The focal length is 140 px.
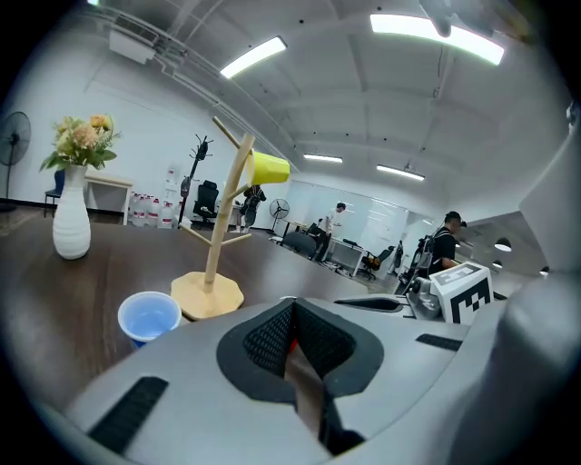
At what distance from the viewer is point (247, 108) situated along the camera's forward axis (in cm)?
273.2

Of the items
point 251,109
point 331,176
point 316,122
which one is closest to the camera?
point 251,109

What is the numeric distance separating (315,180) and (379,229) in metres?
2.783

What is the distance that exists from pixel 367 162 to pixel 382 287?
156.32 inches

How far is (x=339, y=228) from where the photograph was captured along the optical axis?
14.186 feet

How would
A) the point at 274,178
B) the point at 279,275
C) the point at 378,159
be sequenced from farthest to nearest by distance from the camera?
the point at 378,159 → the point at 279,275 → the point at 274,178

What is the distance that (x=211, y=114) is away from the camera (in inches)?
89.74

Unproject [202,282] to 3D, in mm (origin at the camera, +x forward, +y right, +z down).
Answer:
(267, -200, 117)

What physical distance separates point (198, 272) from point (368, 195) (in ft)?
15.665

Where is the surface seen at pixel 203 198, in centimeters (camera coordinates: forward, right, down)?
(275.4, -198.9, -74.0)

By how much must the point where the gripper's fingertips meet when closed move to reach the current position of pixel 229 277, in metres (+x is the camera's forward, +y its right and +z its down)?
(0.241, -0.181, 0.076)

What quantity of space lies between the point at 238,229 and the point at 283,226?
1983 millimetres

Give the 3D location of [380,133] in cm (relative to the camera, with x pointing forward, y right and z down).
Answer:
(266.3, 225.3, -248.4)

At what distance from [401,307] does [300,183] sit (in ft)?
17.508

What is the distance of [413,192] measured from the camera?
339.6 cm

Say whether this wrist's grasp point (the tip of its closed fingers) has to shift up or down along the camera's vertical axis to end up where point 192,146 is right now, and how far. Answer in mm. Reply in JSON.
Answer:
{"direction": "up", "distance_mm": 1873}

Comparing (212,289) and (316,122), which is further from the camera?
(316,122)

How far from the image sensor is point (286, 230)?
14.797ft

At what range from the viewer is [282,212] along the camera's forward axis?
5101 millimetres

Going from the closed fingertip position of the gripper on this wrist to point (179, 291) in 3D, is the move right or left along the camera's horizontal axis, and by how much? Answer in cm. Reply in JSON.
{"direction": "left", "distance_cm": 22.7}

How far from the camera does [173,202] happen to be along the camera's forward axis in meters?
2.239

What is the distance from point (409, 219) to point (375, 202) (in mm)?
1222

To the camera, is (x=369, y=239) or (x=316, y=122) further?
(x=369, y=239)

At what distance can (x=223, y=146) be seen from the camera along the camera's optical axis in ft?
9.435

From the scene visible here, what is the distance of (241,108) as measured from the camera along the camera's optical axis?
2605mm

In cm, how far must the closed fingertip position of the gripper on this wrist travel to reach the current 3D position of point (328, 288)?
44.3

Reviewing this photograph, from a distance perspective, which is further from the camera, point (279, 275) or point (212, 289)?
point (279, 275)
